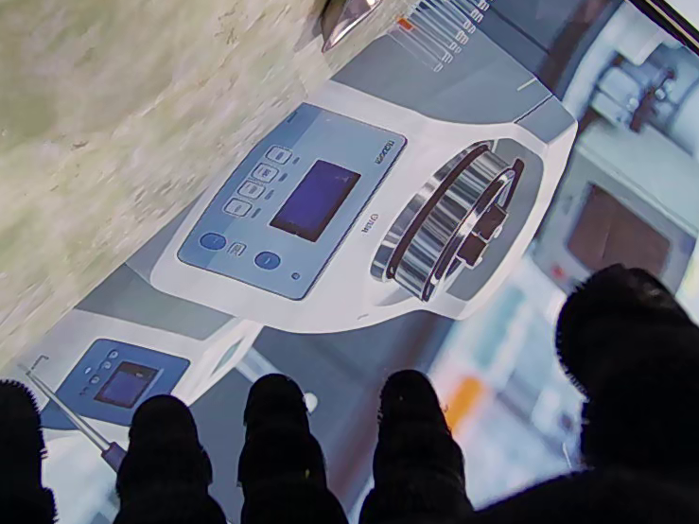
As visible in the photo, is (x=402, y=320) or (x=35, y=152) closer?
(x=35, y=152)

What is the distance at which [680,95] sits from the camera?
113.3 centimetres

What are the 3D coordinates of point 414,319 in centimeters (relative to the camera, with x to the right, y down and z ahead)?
(8.1, 7.3, 68.5)

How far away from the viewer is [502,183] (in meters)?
0.84

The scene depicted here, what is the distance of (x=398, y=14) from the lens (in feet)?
2.75

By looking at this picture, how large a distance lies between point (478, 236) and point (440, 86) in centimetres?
28.1

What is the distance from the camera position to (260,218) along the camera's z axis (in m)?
0.65

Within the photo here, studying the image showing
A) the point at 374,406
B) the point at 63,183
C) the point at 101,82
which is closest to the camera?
the point at 101,82

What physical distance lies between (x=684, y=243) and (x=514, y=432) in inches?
20.87

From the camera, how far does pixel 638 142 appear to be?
3.390 feet

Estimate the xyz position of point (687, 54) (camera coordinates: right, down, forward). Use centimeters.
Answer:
(70.4, -43.9, 116.9)

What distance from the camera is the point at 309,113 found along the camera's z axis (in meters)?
0.75

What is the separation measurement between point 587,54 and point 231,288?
0.90 meters

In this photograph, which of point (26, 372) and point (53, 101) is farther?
point (26, 372)

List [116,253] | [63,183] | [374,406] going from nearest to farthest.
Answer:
[63,183] < [116,253] < [374,406]

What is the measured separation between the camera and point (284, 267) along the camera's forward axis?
63.8 centimetres

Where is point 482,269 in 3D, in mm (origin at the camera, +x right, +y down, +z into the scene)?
(184, 9, 760)

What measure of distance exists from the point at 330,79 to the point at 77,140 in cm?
58.7

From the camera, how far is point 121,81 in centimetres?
24.8

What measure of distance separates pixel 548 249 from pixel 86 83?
0.73 metres

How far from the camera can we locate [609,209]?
36.34 inches

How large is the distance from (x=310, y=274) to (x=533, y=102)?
1.894ft

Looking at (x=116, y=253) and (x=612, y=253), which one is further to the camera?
(x=612, y=253)
